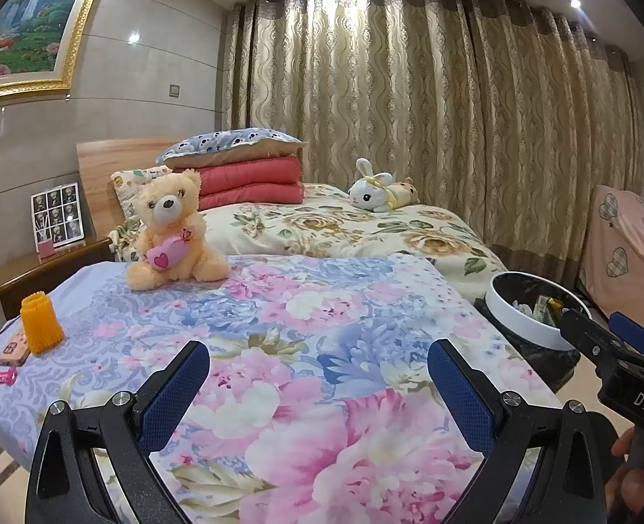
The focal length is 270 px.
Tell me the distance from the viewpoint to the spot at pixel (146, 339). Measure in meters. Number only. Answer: 0.289
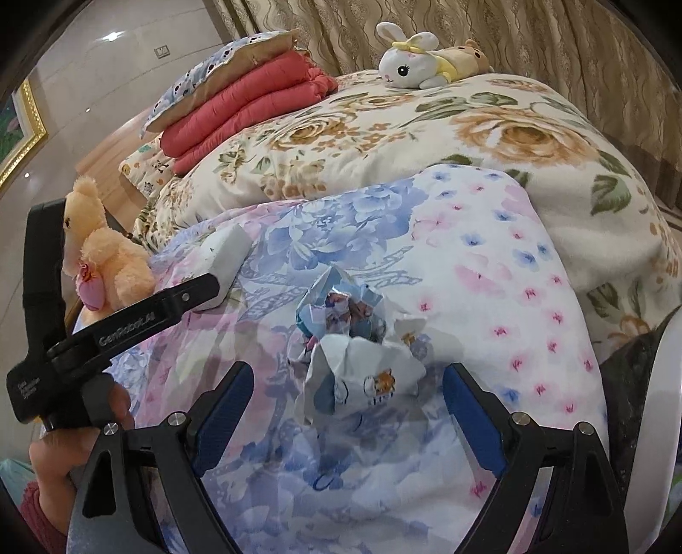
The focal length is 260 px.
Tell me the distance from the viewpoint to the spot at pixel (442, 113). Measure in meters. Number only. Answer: 0.277
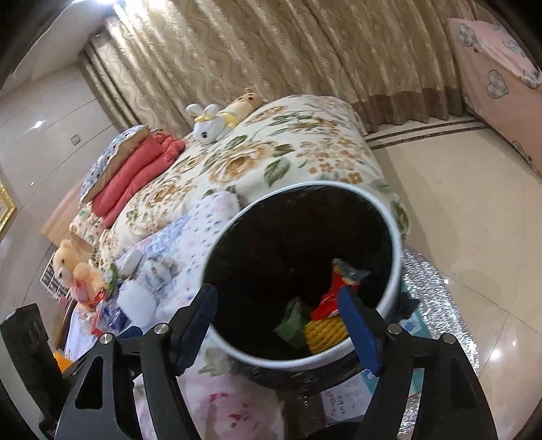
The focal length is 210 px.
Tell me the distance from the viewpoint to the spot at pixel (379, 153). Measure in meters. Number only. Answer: 1.065
